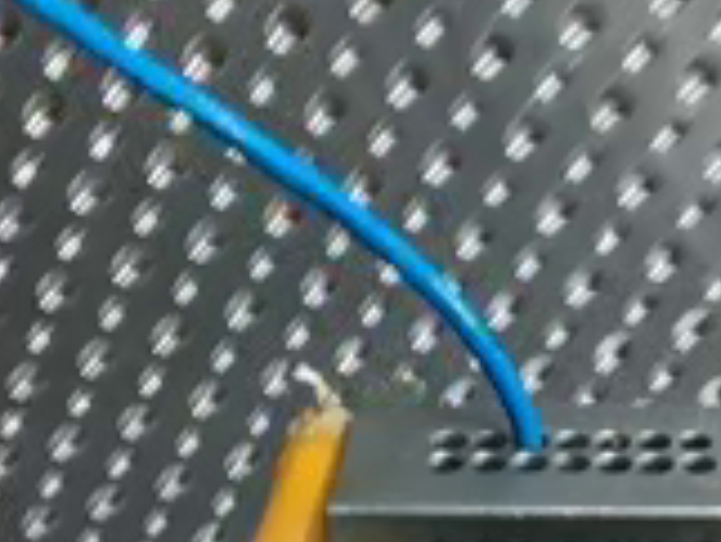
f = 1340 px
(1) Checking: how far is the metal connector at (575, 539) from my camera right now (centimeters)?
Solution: ~11.2 cm.
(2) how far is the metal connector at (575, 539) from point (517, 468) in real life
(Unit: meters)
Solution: ~0.008 m.
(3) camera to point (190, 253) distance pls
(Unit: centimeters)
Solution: ~32.6 cm.
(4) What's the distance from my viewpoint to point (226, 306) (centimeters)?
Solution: ~33.2 cm.
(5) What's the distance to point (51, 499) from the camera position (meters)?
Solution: ~0.370 m.
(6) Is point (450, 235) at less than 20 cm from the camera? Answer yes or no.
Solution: No.
